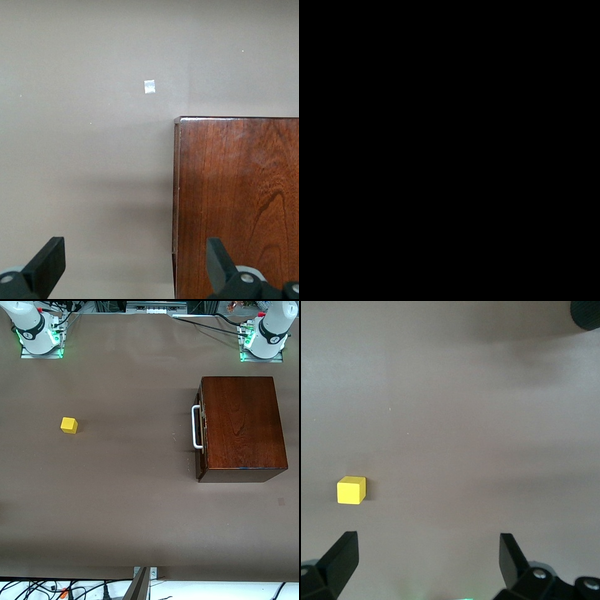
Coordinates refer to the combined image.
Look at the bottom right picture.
lateral correction for the block seen at (350, 490): left
gripper advance to level with the block seen at (350, 490): 36 centimetres
